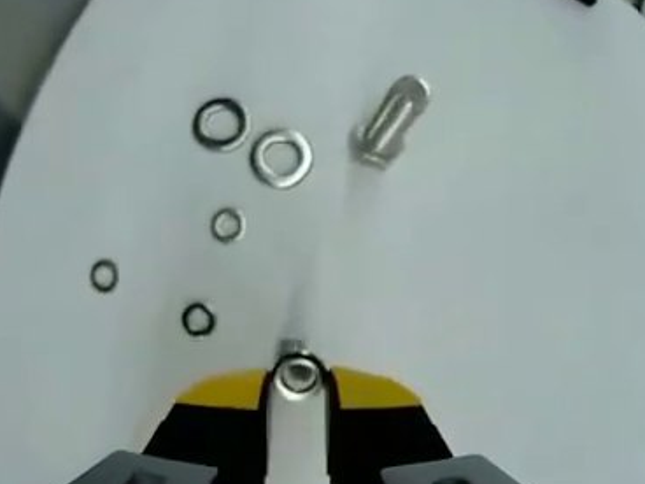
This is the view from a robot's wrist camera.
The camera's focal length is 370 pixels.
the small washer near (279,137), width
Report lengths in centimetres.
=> Roughly 3.5cm
